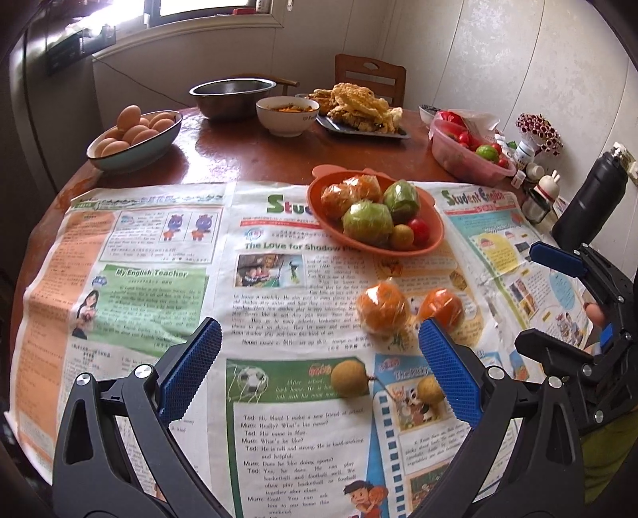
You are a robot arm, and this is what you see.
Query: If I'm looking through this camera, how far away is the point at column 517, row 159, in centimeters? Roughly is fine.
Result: 48
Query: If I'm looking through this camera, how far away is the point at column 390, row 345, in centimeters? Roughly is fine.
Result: 19
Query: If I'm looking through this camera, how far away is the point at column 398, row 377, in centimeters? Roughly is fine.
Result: 17
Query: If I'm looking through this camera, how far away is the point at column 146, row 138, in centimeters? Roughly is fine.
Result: 28
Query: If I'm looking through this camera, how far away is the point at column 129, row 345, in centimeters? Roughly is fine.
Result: 14
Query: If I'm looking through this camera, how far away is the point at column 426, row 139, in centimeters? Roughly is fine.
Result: 53
